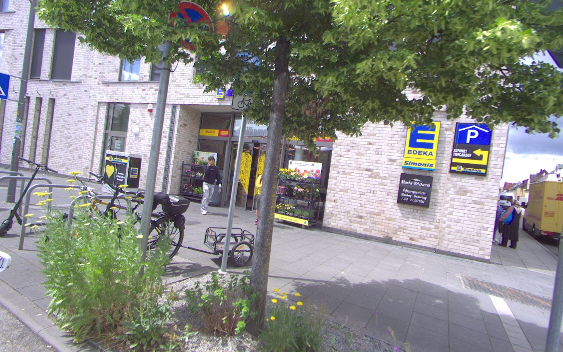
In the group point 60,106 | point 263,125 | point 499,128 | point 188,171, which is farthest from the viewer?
point 60,106

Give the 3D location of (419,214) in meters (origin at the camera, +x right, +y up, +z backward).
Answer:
(3.67, -0.79, -7.78)

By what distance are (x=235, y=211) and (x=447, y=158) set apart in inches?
270

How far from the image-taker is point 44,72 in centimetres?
1458

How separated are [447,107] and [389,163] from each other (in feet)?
20.9

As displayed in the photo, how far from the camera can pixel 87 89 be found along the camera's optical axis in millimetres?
13674

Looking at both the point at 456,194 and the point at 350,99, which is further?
the point at 456,194

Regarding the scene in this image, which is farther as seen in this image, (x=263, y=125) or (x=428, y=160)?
(x=428, y=160)

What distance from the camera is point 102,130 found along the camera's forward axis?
13.2 meters

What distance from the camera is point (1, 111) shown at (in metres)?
15.5

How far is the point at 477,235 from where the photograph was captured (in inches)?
282

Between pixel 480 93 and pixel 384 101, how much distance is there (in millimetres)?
659

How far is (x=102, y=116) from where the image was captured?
1331 centimetres

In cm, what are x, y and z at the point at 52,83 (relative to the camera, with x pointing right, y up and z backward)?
(-1138, 474, -1426)

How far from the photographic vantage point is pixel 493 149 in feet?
23.2

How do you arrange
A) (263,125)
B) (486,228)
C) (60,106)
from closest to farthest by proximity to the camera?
(263,125)
(486,228)
(60,106)

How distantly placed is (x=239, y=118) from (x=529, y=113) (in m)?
11.2

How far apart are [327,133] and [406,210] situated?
500 cm

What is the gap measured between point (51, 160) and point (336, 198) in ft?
46.7

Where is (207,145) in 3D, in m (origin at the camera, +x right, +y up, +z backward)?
(-3.35, 1.65, -12.92)

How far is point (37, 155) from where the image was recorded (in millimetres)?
14513

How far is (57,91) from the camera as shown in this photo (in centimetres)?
1422

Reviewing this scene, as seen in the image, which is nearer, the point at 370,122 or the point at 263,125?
the point at 370,122
